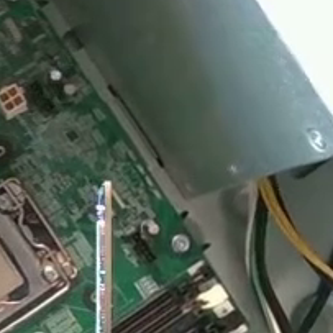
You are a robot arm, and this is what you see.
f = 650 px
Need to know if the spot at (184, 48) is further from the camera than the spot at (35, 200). nope
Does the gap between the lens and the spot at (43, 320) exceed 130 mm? yep
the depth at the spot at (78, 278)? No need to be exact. The camera sees the spot at (78, 278) at a depth of 274 mm.
